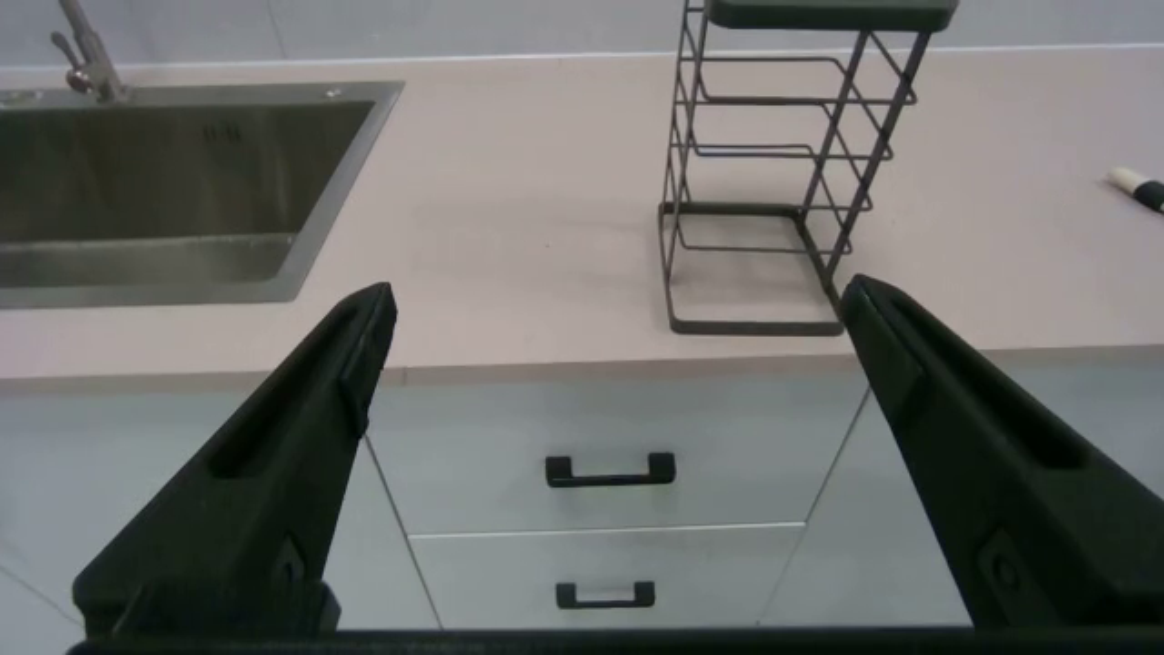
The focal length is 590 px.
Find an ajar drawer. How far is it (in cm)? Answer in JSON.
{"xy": [673, 575], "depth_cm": 61.0}
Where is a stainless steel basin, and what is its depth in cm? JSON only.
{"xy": [175, 190], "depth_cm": 72.2}
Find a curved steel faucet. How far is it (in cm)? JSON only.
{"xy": [91, 75], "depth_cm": 65.7}
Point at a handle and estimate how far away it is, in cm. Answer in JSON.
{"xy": [661, 461], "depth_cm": 46.4}
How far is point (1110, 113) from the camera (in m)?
0.670
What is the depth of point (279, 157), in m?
0.704
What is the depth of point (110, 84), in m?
0.679
